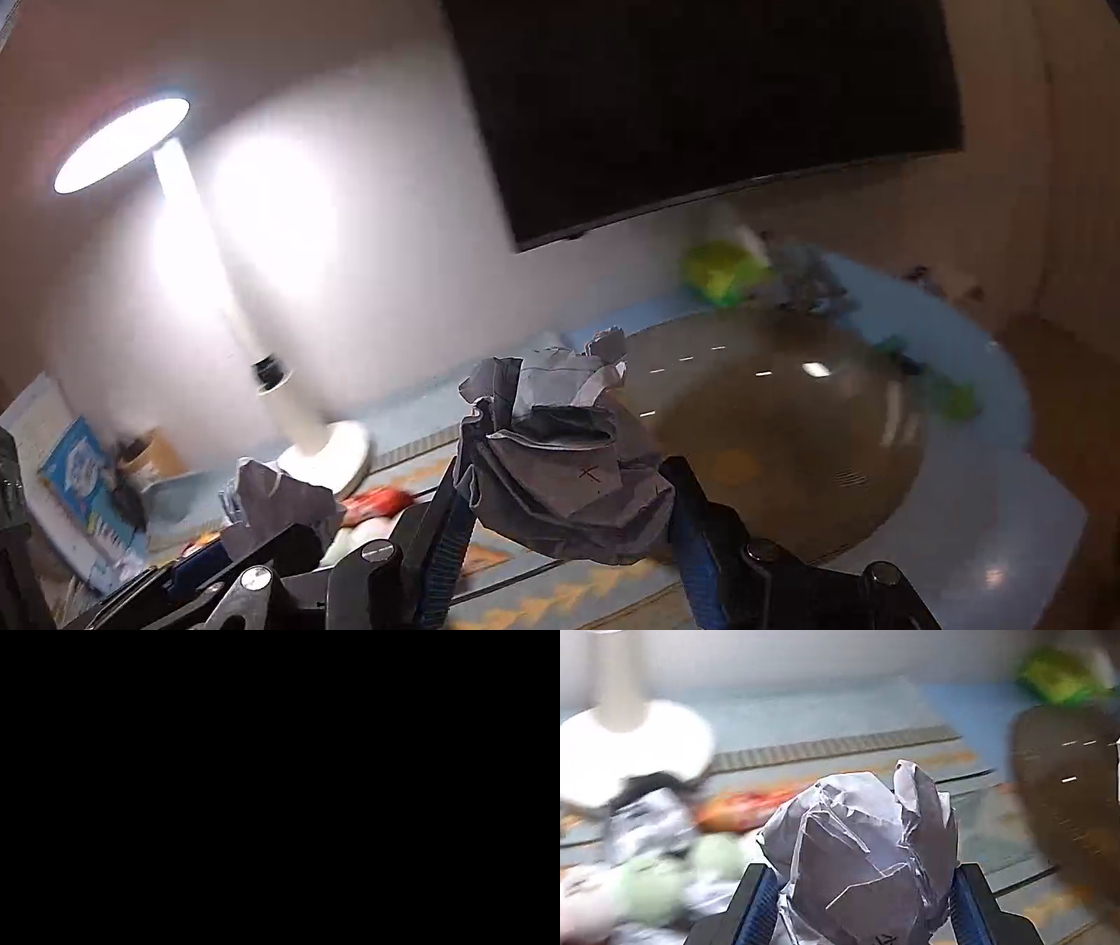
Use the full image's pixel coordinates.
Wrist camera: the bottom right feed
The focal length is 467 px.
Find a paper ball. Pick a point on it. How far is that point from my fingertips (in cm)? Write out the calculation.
Where the fingertips would meet: pixel (859, 877), depth ~ 13.1 cm
Paper ball: pixel (866, 872), depth ~ 10.5 cm
Forward = object depth - fingertip depth = 10.5 - 13.1 = -2.6 cm
Right of the fingertips ~ 0.2 cm
Down from the fingertips ~ -0.8 cm
Distance = sqrt(forward**2 + right**2 + down**2) = sqrt((-2.6)**2 + 0.2**2 + (-0.8)**2) = 2.7 cm
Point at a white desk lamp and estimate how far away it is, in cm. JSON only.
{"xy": [624, 735], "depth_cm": 37.5}
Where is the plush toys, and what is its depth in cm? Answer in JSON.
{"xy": [563, 909], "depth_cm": 20.0}
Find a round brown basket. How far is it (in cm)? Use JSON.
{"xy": [1085, 811], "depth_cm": 40.9}
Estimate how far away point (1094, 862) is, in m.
0.28
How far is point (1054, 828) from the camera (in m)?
0.30
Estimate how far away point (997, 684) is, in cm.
63.8
